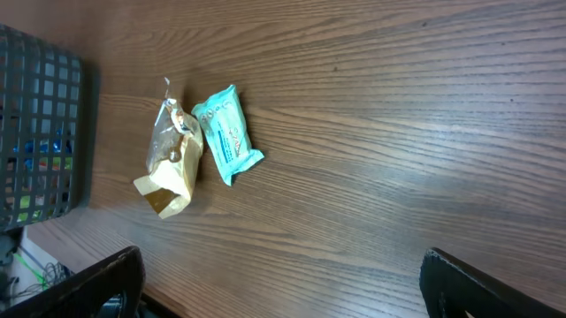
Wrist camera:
Would nudging the camera leftward bring the brown packet @ <165, 186> closer to the middle of the view?
Answer: yes
If the photo is revealed on screen with an upward wipe, which of the brown packet @ <165, 186> or the teal packet @ <218, 114> shows up first?
Answer: the brown packet
